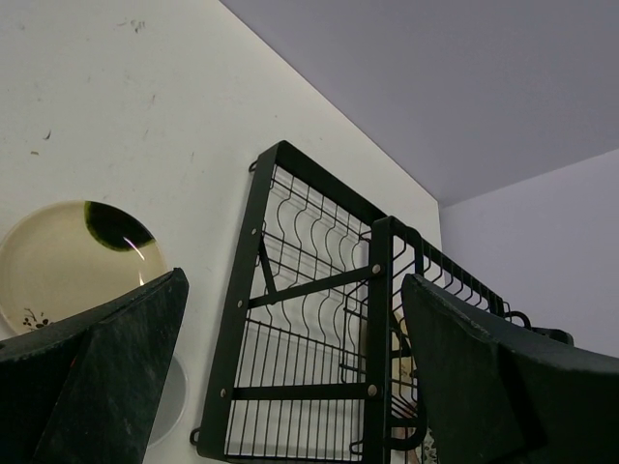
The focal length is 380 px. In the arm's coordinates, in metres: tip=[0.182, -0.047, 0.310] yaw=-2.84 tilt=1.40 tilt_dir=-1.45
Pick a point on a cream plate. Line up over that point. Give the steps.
Cream plate: pixel (75, 255)
Where the gripper would land: (58, 349)
Offset right in the picture ≈ -0.008 m, after correcting for the viewing angle (in raw pixels, the point is right of the landing spot)
Offset up in the picture ≈ 0.088 m
Picture right, in the arm's axes = (cos(yaw), sin(yaw)) = (cos(-2.84), sin(-2.84)) = (-0.955, -0.297)
Picture up, in the arm's axes = (-sin(yaw), cos(yaw)) = (0.297, -0.955)
Move = offset right × picture right + offset up × picture up = -0.008 × (-0.955, -0.297) + 0.088 × (0.297, -0.955) = (0.034, -0.082) m
Goal = tip + move = (0.182, -0.047) + (0.034, -0.082) = (0.216, -0.129) m
Length of the move = √(0.034² + (-0.082)²) = 0.089 m
Lined up before moving (within 0.02 m)? 0.089 ≥ 0.02, so no
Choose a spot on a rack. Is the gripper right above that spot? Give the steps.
Rack: pixel (288, 410)
Where the gripper would land: (58, 349)
Offset right in the picture ≈ 0.290 m
Offset up in the picture ≈ -0.046 m
Picture right, in the arm's axes = (cos(yaw), sin(yaw)) = (cos(-2.84), sin(-2.84)) = (-0.955, -0.297)
Picture up, in the arm's axes = (-sin(yaw), cos(yaw)) = (0.297, -0.955)
Move = offset right × picture right + offset up × picture up = 0.290 × (-0.955, -0.297) + (-0.046) × (0.297, -0.955) = (-0.291, -0.042) m
Goal = tip + move = (0.182, -0.047) + (-0.291, -0.042) = (-0.109, -0.089) m
Length of the move = √((-0.291)² + (-0.042)²) = 0.294 m
Lined up (within 0.02 m)? 0.294 ≥ 0.02, so no
